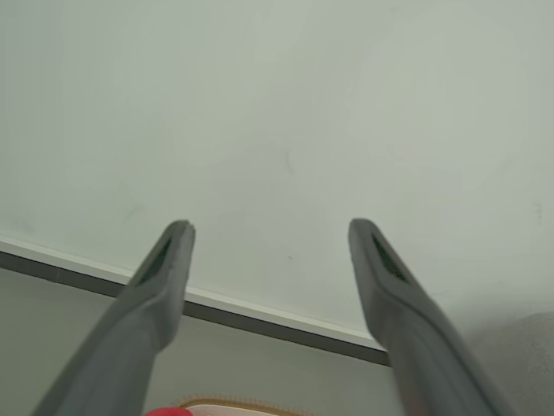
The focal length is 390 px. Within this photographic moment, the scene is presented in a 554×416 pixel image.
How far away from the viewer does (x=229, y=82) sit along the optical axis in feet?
1.706

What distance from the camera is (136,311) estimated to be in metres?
0.078

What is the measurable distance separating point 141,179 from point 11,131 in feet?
0.652

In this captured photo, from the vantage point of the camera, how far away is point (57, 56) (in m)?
0.492

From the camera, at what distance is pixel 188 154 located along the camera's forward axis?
0.573 metres

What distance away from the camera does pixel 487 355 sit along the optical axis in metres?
0.645

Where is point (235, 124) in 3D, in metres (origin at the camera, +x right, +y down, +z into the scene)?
(-0.061, -0.121, 0.552)

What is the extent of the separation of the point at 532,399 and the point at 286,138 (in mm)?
511

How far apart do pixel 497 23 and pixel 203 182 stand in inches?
18.08

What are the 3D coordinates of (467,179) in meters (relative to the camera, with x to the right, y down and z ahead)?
(0.300, -0.045, 0.612)

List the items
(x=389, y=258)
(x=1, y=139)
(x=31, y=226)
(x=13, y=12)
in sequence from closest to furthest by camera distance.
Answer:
(x=389, y=258)
(x=13, y=12)
(x=1, y=139)
(x=31, y=226)

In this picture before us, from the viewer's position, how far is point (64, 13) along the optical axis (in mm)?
467

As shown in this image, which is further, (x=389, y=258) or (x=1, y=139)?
(x=1, y=139)

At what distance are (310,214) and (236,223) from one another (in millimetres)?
125

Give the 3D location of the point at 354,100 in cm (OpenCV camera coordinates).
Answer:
(10.7, -15.1, 54.0)

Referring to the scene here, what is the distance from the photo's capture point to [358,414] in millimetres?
713

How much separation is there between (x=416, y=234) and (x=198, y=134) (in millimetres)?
399

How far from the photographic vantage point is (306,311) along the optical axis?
0.756 meters

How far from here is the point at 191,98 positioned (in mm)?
530

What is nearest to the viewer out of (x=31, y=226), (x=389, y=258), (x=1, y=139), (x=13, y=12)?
(x=389, y=258)

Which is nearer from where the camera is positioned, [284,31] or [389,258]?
[389,258]

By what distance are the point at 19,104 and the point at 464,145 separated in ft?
2.148

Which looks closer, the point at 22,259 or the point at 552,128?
the point at 552,128
